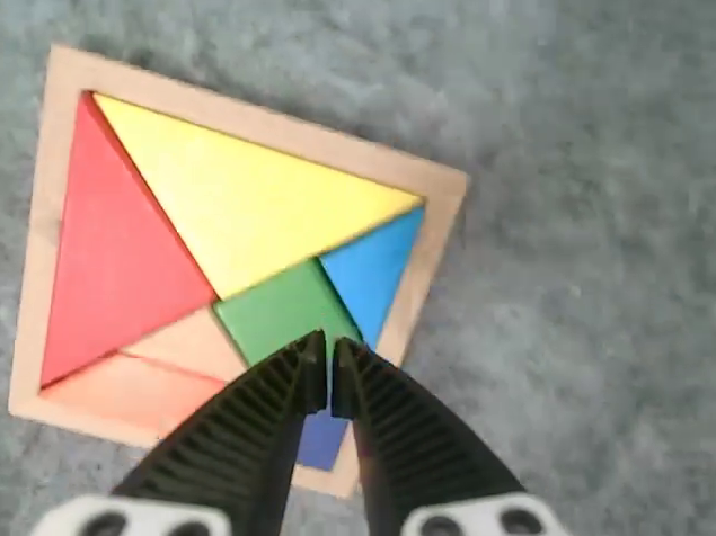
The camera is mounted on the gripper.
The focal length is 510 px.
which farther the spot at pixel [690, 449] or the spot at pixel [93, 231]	The spot at pixel [690, 449].
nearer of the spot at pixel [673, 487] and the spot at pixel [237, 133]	The spot at pixel [237, 133].
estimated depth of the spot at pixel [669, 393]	17.9 centimeters.
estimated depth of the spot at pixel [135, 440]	18.1 centimeters.
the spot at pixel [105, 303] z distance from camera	16.1 centimeters.
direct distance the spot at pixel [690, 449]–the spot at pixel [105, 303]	20.7 centimeters.
